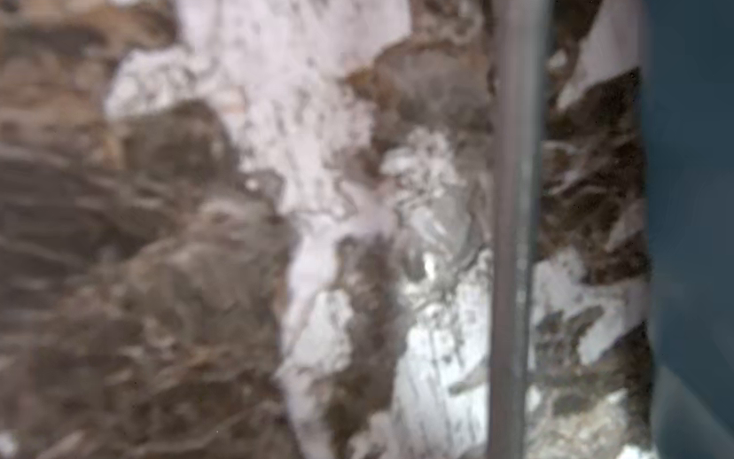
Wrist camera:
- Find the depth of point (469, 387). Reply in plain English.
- Relative to the camera, point (469, 387) sits at a depth of 8.4 centimeters.
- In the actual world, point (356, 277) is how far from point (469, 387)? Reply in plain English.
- From point (356, 277) to point (469, 387) it is 2.4 centimeters.
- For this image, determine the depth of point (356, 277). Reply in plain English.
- From the lens, point (356, 277) is about 7.4 centimeters away.
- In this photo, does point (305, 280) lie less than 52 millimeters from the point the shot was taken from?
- No
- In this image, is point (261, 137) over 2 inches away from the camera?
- Yes
